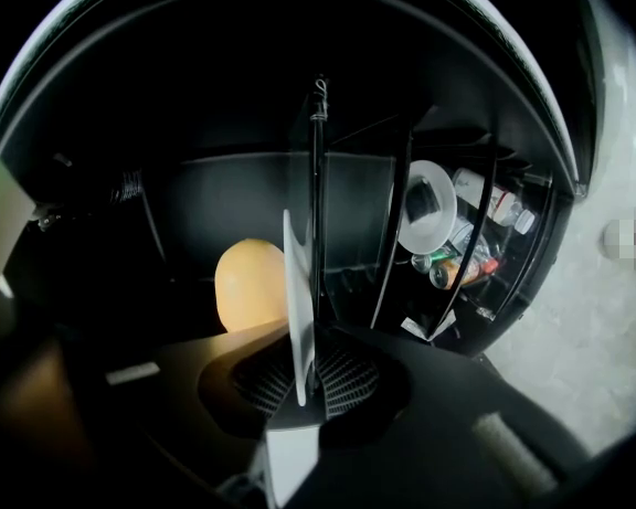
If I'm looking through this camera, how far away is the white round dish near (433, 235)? 21.9 centimeters
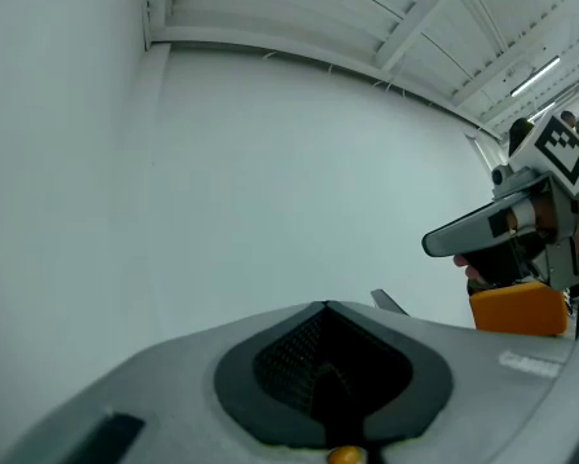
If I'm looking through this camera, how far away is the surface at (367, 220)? 95.7 centimeters
